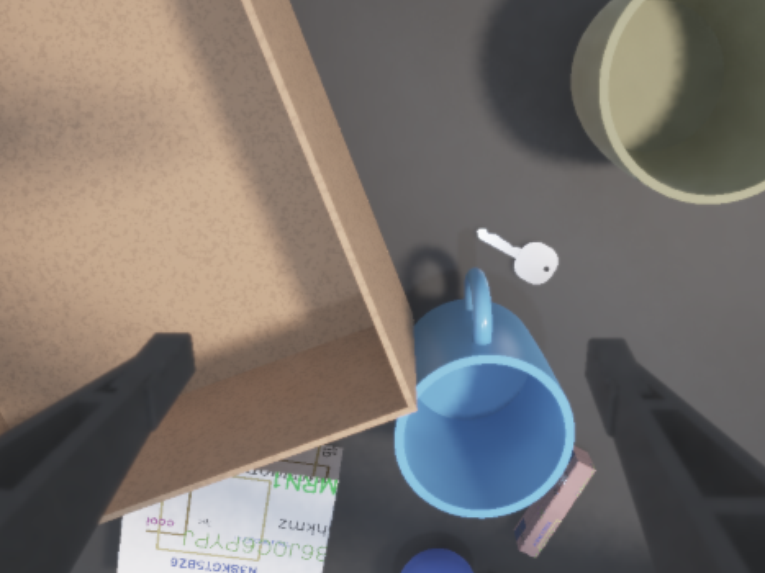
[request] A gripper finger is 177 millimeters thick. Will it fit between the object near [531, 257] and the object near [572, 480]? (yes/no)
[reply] No.
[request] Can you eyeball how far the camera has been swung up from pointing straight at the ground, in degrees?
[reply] 19
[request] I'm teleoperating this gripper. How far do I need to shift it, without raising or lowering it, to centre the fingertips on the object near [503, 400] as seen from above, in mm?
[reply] 142
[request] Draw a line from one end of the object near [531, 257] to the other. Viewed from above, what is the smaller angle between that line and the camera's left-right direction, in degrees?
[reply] 29
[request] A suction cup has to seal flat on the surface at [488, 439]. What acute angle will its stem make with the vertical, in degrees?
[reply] 87
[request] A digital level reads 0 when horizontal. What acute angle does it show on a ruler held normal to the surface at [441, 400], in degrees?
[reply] 90
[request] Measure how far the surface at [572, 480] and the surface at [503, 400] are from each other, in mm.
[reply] 68
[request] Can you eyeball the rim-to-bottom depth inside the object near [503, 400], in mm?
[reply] 91
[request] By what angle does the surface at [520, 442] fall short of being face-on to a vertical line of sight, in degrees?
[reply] 88
